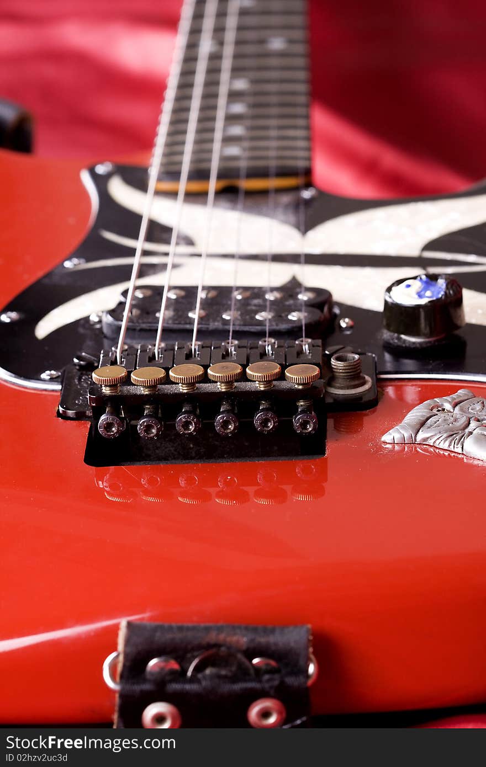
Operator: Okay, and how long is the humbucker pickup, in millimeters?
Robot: 74
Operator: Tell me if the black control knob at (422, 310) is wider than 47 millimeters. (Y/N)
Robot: N.
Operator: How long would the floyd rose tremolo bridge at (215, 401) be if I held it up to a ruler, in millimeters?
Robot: 90
